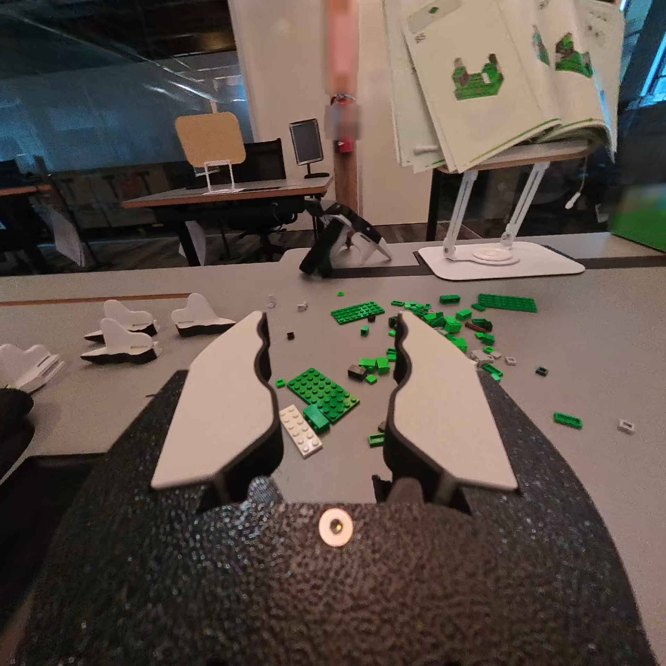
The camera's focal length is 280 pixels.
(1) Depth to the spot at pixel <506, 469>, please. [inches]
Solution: 2.5
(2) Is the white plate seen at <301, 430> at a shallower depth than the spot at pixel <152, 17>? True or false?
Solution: True.
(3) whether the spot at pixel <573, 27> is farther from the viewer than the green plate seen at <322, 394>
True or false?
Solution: True.
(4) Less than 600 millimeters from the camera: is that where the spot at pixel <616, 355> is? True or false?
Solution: True.
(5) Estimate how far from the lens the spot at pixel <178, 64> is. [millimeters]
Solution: 3217
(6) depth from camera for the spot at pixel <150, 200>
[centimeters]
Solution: 161.8
